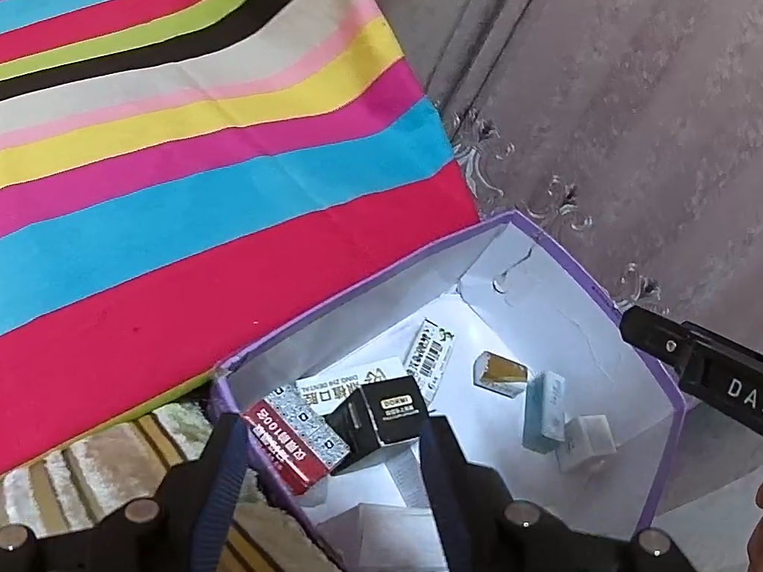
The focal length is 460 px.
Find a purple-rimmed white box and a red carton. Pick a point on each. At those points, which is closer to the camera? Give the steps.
Purple-rimmed white box: pixel (669, 430), depth ≈ 30.2 cm
Red carton: pixel (295, 441), depth ≈ 25.6 cm
Comparison: 25.6 < 30.2
Closer to the camera: red carton
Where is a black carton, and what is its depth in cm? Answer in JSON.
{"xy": [389, 419], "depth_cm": 25.3}
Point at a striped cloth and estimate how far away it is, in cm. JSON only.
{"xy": [67, 100], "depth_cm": 30.0}
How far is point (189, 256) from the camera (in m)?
0.248
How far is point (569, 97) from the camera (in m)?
0.804
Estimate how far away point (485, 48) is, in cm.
84.0
